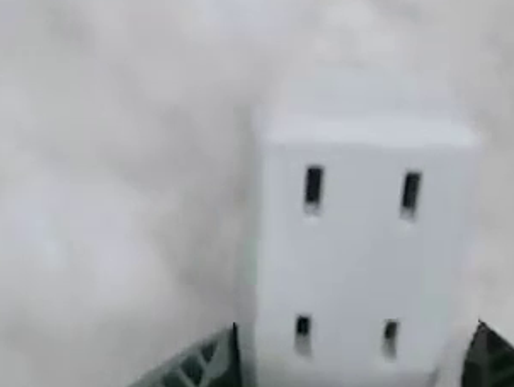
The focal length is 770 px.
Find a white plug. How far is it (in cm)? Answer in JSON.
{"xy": [361, 195], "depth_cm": 9.6}
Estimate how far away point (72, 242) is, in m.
0.124
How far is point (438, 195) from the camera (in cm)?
9.7
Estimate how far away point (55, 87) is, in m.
0.114
